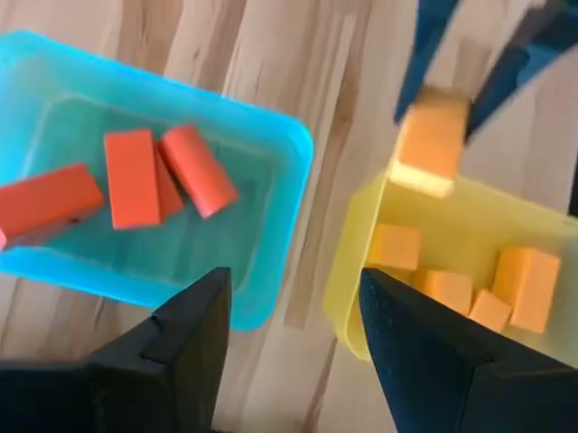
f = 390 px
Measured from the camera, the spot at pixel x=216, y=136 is 0.286 m away.
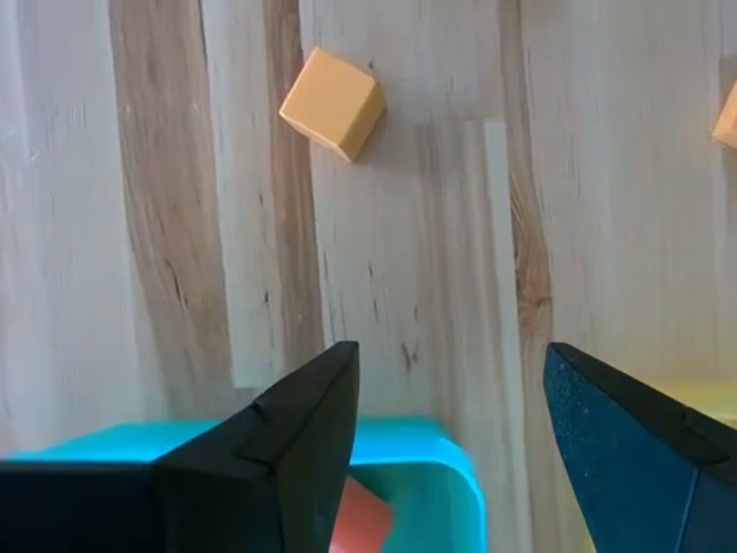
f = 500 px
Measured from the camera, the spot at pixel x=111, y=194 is 0.243 m away.
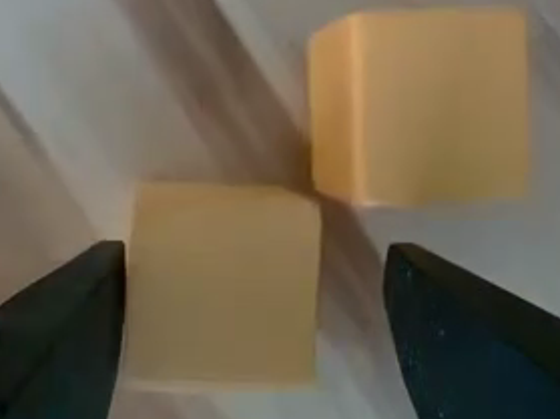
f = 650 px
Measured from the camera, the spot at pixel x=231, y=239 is 0.103 m away.
